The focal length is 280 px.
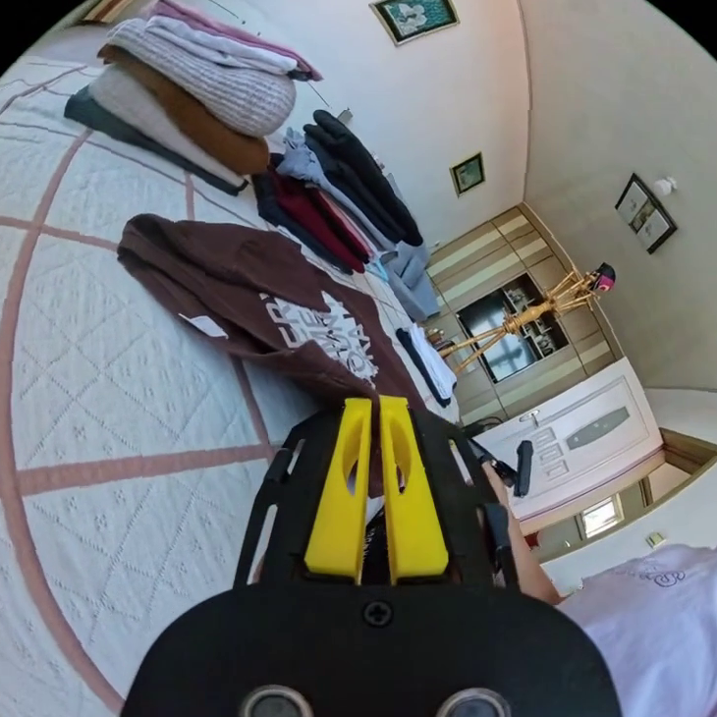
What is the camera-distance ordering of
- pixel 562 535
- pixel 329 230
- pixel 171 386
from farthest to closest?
pixel 562 535 > pixel 329 230 > pixel 171 386

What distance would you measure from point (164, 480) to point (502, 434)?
104.10 inches

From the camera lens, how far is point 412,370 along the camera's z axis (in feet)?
2.741

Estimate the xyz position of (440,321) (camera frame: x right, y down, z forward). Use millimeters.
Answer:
(1241, -581, 4118)

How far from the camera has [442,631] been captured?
3.4cm

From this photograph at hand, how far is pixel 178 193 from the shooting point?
0.311 metres

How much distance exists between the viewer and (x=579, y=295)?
1.700 metres

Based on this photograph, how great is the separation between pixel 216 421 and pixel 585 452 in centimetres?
284.3

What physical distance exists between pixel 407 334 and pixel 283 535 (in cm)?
90.9

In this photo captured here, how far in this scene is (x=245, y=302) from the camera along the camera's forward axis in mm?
298

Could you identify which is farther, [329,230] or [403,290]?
[403,290]

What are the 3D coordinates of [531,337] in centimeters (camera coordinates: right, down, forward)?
(258.3, -39.4, 368.2)

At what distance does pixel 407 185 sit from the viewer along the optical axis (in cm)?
278.7

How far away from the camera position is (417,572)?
0.052 meters

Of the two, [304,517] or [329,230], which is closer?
[304,517]

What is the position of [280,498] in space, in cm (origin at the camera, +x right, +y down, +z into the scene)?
(-2.3, 4.0, 7.2)

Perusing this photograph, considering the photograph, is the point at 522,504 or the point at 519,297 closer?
the point at 522,504

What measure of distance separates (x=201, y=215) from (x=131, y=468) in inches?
13.92

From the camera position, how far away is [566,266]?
3321 millimetres

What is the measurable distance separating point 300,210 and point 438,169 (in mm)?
3002

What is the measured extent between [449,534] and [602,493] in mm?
2974

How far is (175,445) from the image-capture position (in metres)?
0.154

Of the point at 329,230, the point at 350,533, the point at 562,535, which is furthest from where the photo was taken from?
the point at 562,535
